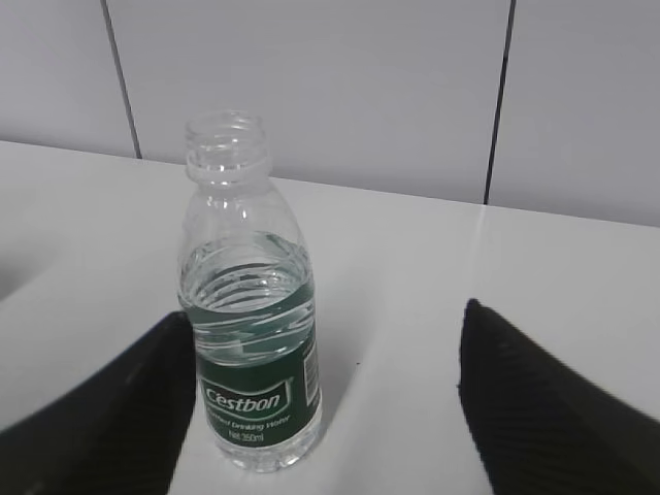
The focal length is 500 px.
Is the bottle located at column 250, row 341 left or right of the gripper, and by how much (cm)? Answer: 3.1 centimetres left.
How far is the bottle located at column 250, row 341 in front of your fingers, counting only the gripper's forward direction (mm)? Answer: 73 millimetres.
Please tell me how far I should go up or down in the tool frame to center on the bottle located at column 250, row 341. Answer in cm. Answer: 5.6 centimetres down.
